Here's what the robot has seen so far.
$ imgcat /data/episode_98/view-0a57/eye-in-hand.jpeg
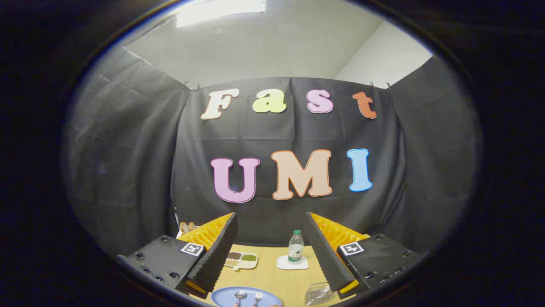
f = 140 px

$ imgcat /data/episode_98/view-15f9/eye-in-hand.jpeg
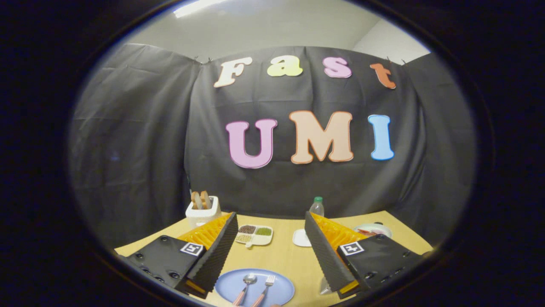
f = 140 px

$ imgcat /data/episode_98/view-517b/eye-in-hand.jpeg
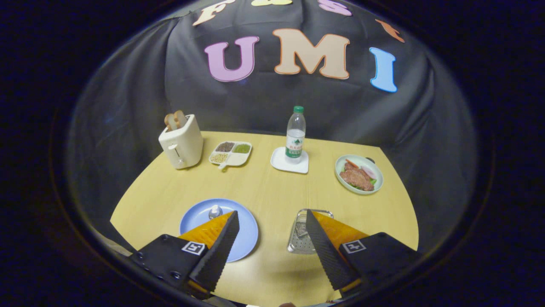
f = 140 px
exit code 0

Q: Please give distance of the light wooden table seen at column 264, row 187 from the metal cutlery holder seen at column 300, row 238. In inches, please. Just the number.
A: 8.4
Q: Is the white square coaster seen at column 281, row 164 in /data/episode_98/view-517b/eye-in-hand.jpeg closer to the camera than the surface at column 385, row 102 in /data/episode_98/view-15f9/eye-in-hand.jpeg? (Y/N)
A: Y
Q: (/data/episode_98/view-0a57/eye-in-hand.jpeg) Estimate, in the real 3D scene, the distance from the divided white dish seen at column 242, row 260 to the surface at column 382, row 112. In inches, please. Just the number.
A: 57.7
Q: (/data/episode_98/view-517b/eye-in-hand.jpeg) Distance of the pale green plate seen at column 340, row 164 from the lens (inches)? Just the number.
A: 19.2
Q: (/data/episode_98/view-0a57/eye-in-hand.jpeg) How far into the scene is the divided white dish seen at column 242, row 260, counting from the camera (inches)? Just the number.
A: 18.1
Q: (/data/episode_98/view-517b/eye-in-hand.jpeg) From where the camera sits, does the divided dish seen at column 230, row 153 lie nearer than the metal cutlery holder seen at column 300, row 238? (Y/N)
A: N
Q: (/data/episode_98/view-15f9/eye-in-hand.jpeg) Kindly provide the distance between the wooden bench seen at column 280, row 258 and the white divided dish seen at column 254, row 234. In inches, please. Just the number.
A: 6.7
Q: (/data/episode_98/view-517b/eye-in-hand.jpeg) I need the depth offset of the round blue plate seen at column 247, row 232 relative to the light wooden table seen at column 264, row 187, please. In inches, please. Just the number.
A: -5.3
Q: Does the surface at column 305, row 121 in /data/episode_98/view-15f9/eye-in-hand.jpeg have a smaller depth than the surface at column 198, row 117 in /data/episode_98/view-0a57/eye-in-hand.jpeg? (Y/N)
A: Y
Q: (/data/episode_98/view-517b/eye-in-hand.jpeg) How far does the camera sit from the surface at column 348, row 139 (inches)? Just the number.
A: 26.9
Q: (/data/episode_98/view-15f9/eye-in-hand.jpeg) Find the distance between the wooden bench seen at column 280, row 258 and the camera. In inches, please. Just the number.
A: 14.4
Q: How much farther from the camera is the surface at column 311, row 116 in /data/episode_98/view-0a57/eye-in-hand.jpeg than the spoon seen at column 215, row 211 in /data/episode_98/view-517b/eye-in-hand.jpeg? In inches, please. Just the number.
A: 20.0
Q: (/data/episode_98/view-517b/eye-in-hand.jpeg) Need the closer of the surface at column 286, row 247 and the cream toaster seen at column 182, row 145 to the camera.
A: surface at column 286, row 247
